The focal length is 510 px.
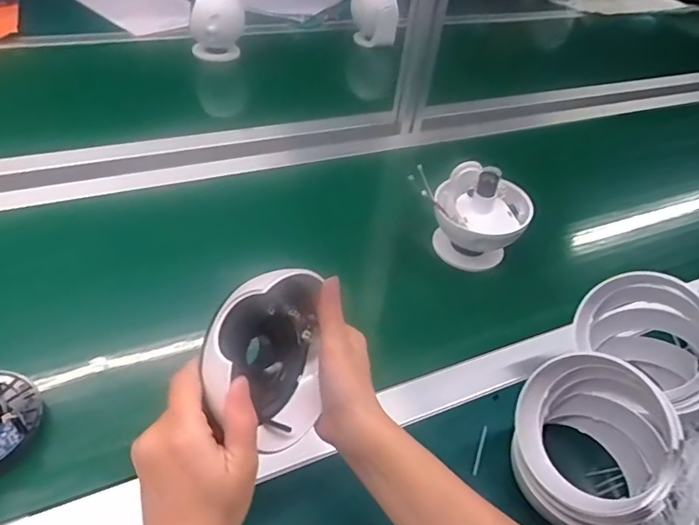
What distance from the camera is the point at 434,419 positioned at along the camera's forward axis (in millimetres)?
491

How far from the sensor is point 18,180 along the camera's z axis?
35.89 inches

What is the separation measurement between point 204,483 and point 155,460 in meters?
0.030

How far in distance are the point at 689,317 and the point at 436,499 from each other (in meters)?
0.322

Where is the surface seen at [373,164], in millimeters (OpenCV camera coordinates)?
(42, -174, 915)

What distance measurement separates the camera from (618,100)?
3.601 ft

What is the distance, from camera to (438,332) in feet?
4.812

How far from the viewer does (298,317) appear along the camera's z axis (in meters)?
0.365

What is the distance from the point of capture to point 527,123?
1.368m

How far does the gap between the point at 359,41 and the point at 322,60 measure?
0.115 m

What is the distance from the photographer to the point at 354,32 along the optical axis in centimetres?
114.1

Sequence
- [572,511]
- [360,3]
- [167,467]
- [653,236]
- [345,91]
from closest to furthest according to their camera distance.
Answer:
[167,467]
[572,511]
[360,3]
[345,91]
[653,236]

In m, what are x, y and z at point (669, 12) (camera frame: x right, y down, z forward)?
(1.089, -0.849, 1.752)

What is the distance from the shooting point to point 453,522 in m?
0.339

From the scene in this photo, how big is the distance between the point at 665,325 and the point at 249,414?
17.20 inches

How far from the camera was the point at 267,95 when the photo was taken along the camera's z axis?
4.333ft

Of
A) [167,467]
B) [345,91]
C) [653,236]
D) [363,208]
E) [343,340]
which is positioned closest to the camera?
[167,467]

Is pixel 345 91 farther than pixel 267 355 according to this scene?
Yes

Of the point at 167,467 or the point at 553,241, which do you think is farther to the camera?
the point at 553,241

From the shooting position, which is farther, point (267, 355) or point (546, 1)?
point (546, 1)

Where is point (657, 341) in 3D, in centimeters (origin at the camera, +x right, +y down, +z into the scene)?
(32.1, 8.2, 53.5)

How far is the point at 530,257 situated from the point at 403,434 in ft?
3.794

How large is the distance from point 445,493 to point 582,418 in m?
0.213
